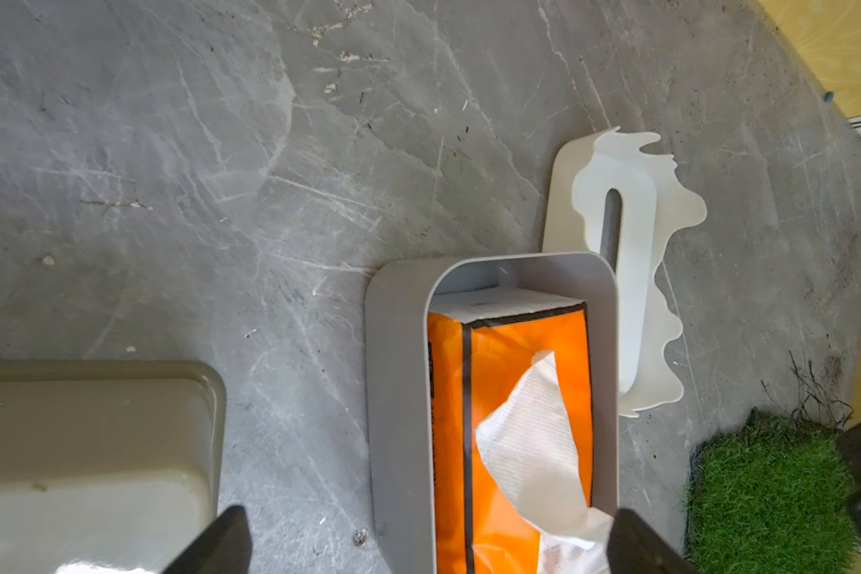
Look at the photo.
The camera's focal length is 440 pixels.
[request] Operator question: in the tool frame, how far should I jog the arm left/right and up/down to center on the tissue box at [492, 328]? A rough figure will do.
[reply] right 1 in and down 1 in
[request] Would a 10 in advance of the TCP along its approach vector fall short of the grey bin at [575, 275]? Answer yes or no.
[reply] no
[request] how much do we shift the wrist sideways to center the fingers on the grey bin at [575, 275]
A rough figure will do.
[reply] right 3 in
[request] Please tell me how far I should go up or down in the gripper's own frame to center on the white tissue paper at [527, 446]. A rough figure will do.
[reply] down 2 in
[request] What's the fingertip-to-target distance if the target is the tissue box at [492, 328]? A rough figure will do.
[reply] 5 in
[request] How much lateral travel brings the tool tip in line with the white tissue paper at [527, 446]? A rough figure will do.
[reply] right 2 in
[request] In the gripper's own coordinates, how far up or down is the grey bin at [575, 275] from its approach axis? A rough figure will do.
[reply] down 1 in
